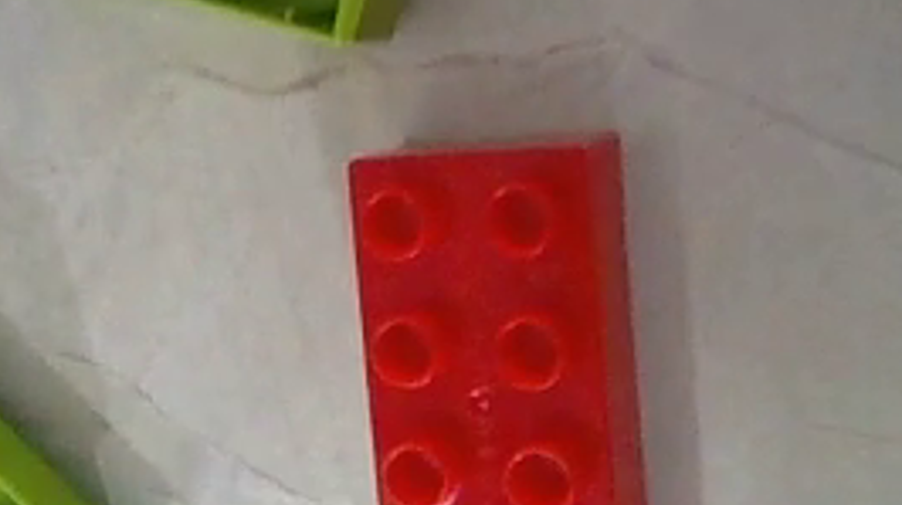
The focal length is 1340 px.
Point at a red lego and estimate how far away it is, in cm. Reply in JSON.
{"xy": [489, 245], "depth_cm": 16.4}
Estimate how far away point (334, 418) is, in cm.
19.6
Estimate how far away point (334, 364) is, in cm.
19.6
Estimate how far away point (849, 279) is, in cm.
16.8
